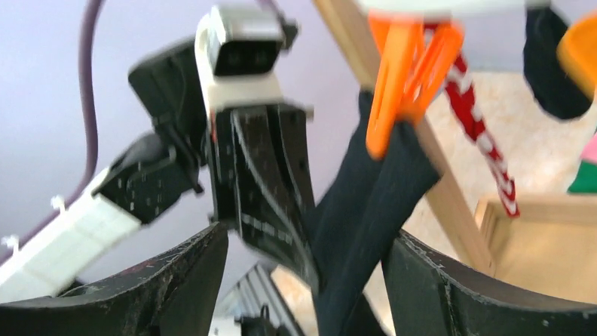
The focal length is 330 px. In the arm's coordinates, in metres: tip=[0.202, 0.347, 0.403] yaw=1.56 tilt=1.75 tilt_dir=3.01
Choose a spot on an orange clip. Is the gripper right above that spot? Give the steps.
Orange clip: pixel (399, 75)
Where the gripper would land: (339, 266)
Offset right in the image ~ 0.068 m
Offset up in the image ~ 0.017 m
Image right, in the arm's axes = (cos(yaw), sin(yaw)) = (cos(1.56), sin(1.56)) = (0.011, 1.000)
Image up, in the arm's axes = (-sin(yaw), cos(yaw)) = (-1.000, 0.011)
Move = offset right * image right + offset up * image up = 0.068 * (0.011, 1.000) + 0.017 * (-1.000, 0.011) = (-0.016, 0.068) m
Target = tip + move = (0.202, 0.347) + (-0.016, 0.068) = (0.186, 0.415) m
Length of the move = sqrt((-0.016)**2 + 0.068**2) = 0.070 m
Lined up (within 0.02 m)? 0.070 >= 0.02, so no
